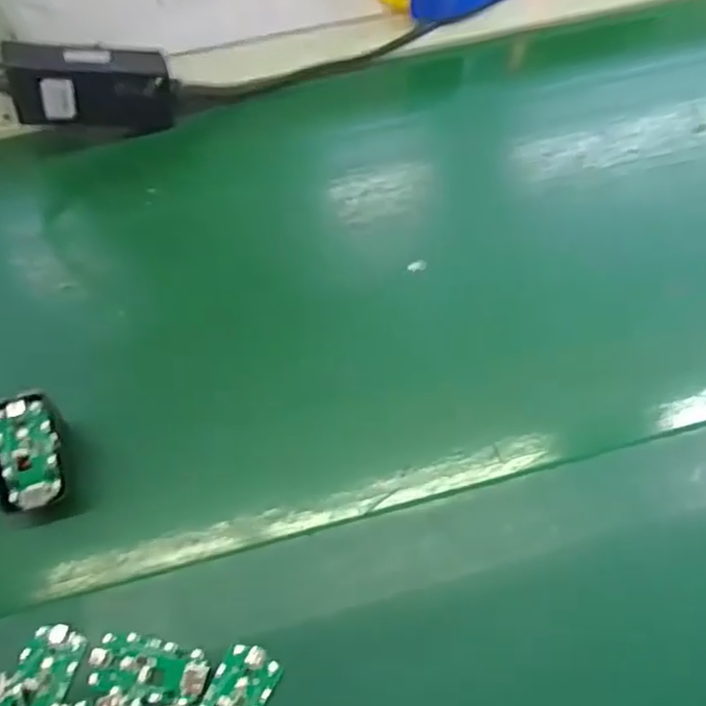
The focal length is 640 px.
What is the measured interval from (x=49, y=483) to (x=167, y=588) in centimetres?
9.8

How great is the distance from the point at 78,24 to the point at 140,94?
6.22 inches

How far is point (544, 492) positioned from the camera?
378mm

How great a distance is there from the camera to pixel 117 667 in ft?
1.106

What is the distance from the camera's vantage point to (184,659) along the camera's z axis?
1.106 feet

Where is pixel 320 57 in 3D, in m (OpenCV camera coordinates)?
(-0.026, -0.261, 0.628)

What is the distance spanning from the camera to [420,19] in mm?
617

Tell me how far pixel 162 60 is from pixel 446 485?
40.5cm

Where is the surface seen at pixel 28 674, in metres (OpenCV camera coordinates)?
(-0.175, 0.176, 0.340)

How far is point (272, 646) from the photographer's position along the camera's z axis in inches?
13.33

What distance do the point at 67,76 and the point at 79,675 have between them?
42.2cm

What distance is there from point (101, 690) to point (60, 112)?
0.425 m

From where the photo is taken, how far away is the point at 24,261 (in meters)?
0.846

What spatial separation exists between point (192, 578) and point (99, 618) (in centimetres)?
5.6

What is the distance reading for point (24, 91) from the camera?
0.524 m

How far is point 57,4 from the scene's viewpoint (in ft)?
2.162

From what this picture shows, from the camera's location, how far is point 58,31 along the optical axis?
2.062 feet

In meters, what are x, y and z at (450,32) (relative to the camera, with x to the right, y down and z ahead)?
(0.090, -0.279, 0.612)
